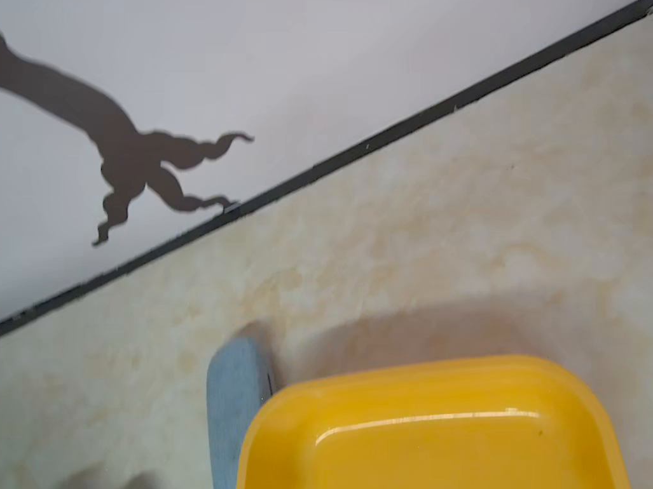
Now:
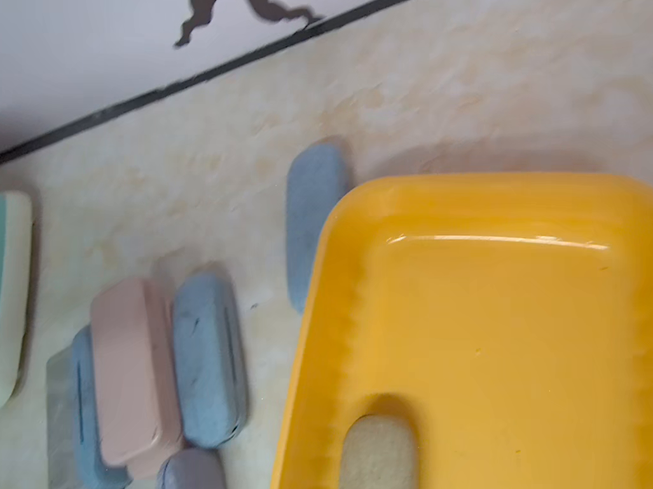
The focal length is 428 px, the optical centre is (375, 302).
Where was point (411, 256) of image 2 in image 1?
[345, 448]
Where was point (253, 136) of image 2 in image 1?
[175, 328]
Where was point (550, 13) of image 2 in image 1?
[443, 185]
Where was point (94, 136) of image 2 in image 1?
[11, 341]
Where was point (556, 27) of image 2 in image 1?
[451, 198]
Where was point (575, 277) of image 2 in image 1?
[514, 454]
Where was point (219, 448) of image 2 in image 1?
out of view
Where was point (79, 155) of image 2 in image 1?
out of view
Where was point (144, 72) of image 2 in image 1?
[62, 273]
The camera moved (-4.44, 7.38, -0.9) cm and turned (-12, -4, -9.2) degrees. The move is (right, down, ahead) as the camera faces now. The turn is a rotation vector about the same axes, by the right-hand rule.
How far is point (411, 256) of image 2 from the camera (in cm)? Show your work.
Same point in image 1: (345, 448)
Lens distortion: small, but non-square pixels can throw off triangulation
Depth ≈ 38.8 cm
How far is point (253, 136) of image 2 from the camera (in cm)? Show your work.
Same point in image 1: (175, 328)
Lens distortion: small, but non-square pixels can throw off triangulation
Depth ≈ 50.9 cm
